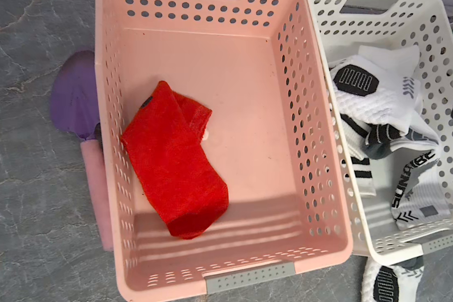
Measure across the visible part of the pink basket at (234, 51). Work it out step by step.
Physical size ≈ 21.5 cm
Opposite edges: (101, 128), (328, 106)
Size in pixels = √((328 − 101)² + (128 − 106)²) = 228 px
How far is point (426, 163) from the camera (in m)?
0.357
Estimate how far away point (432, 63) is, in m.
0.382
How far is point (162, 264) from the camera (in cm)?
29.3
